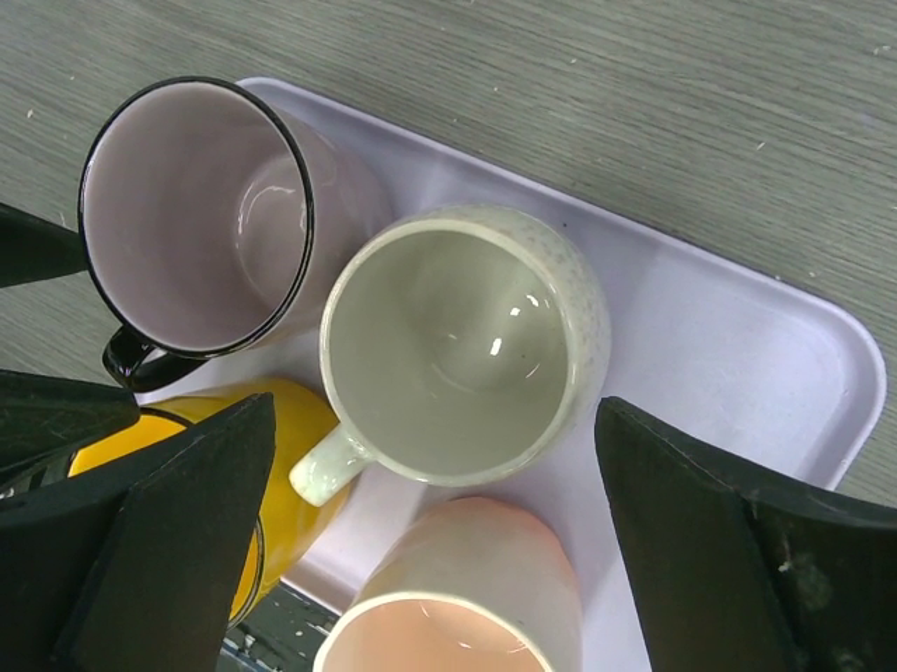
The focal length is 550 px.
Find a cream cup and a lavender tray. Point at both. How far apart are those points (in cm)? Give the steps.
Cream cup: at (463, 352), depth ≈ 24.1 cm
Lavender tray: at (729, 364), depth ≈ 21.8 cm
Offset in the image plane ≈ 10.5 cm
Depth offset = 24.1 − 21.8 = 2.3 cm
Total distance = √(offset in the image plane² + depth offset²) = √(10.5² + 2.3²) = 10.7 cm
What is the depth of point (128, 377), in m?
0.20
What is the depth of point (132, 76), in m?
0.28
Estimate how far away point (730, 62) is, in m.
0.21
